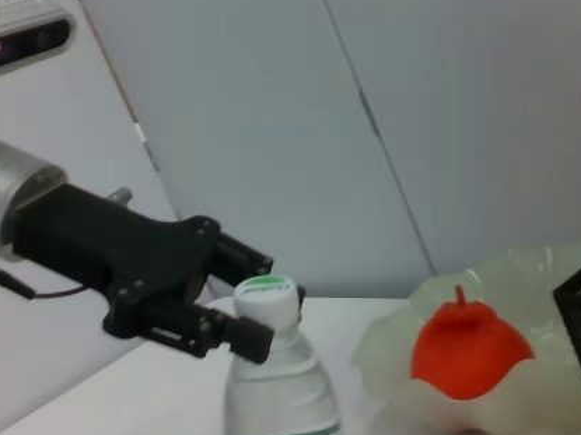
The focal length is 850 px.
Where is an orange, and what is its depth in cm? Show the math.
Location: (471, 348)
Edge pixels: (438, 389), (498, 317)
Apparent span = √((498 − 438)² + (389 − 317)²) = 94 px
Physical span ≈ 6.2 cm
Depth = focal length × physical span / apparent span = 850 × 6.2 / 94 = 56.1 cm
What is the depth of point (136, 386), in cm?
91.3
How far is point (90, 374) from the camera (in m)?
1.026
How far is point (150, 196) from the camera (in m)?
1.109
